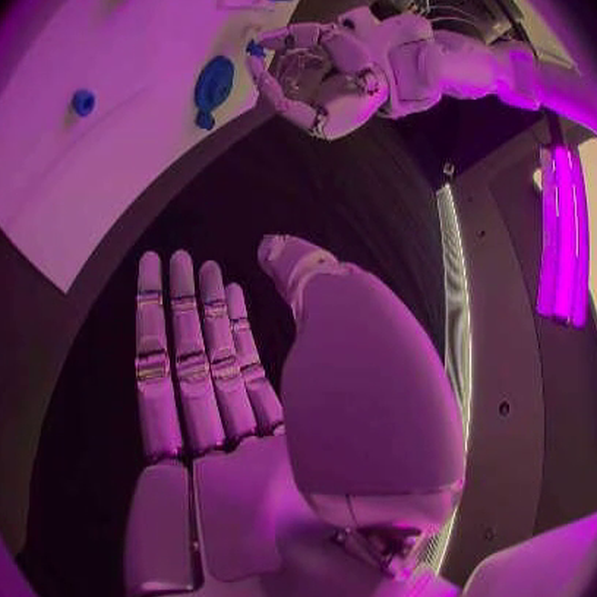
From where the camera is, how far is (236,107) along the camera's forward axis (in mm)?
271

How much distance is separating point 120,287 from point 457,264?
2600 mm

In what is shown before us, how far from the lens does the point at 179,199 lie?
0.947 ft

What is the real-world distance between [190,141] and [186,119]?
4.0 centimetres

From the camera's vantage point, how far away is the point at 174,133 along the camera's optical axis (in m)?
0.182

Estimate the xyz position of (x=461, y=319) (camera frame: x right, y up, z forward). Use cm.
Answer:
(161.6, -13.6, 155.1)

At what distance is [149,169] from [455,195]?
3.155 meters

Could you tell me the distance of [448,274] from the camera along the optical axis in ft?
6.108

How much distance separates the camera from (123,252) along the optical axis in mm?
212

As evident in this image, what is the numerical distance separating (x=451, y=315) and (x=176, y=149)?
7.502 feet

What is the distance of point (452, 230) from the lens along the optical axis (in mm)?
1973

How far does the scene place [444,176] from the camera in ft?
7.125

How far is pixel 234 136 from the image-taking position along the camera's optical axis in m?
0.368

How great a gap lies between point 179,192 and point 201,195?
0.142ft

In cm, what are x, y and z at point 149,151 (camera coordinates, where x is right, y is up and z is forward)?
(-16.3, 13.6, 16.0)

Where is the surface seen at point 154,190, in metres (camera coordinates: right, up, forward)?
(-0.202, 0.126, 0.220)

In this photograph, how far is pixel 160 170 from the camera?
0.650ft
